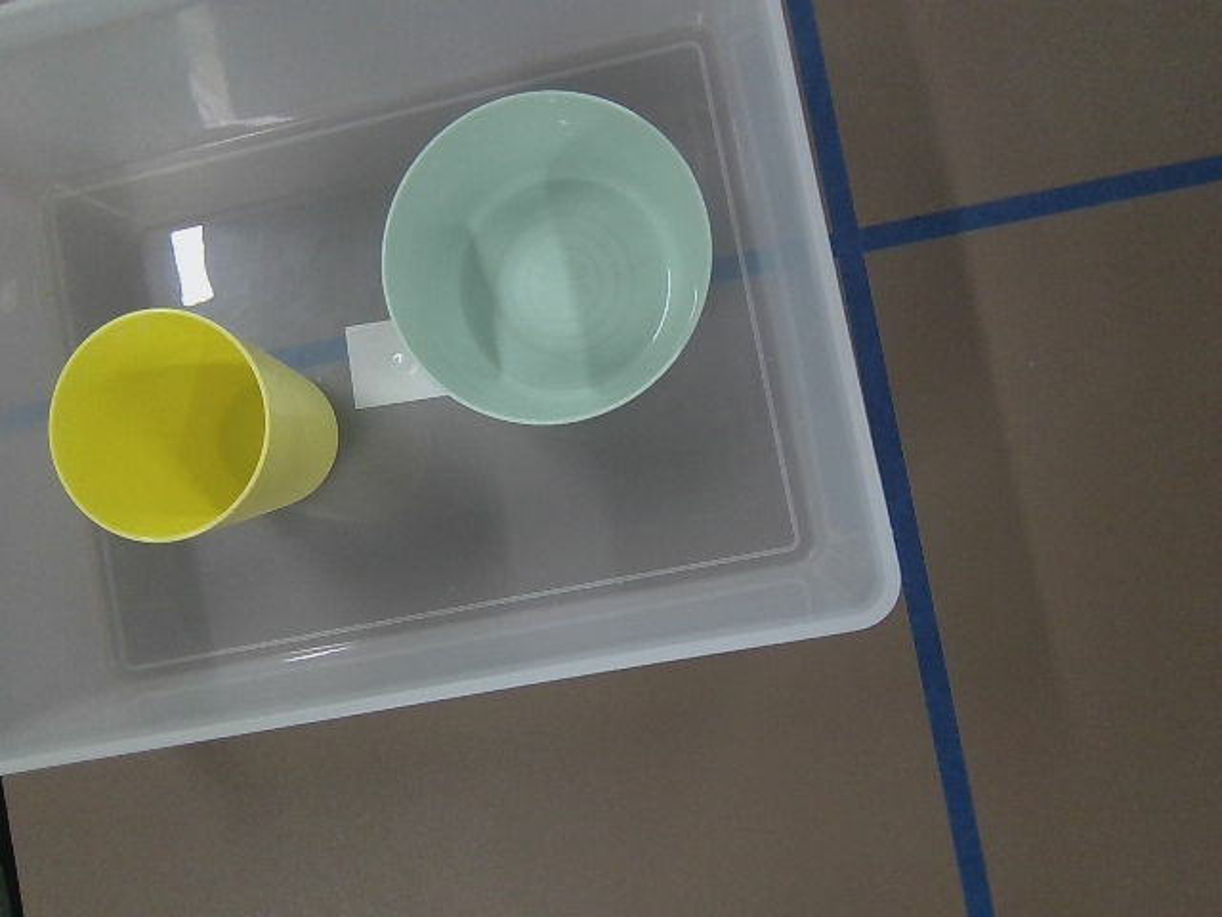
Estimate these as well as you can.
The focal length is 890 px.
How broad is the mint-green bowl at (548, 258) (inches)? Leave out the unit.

4.7

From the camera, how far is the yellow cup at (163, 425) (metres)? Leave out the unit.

0.336

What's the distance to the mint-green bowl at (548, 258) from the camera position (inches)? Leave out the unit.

14.2

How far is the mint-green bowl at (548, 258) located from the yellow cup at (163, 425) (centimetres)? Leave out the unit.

16.2

